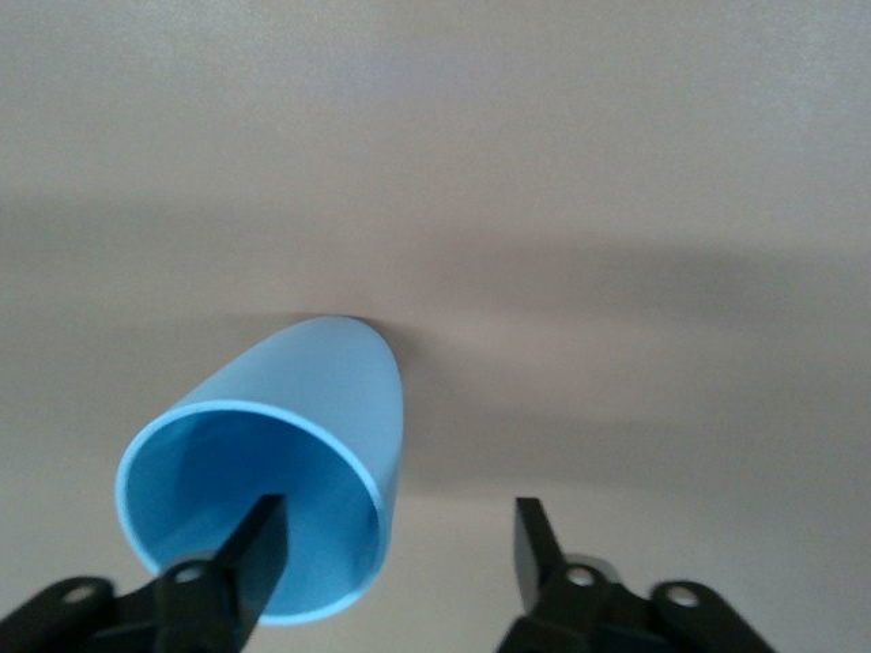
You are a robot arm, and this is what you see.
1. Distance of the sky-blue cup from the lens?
I'd say 125 mm.
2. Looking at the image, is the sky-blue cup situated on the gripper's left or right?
It's left for the sky-blue cup.
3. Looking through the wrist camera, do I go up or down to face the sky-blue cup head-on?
In the picture, up.
